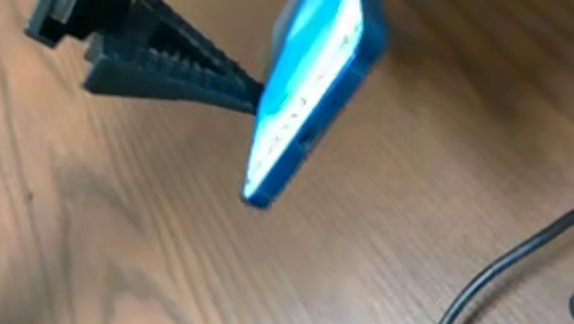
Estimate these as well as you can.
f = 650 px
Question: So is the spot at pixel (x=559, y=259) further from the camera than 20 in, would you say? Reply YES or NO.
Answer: NO

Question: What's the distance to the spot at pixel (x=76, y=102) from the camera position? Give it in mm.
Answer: 465

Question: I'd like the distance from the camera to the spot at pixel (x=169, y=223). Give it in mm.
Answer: 379

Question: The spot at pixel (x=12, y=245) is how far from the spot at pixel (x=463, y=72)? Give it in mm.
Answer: 327

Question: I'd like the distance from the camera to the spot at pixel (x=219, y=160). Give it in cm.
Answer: 37.3

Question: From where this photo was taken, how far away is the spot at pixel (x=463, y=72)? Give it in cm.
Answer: 30.9

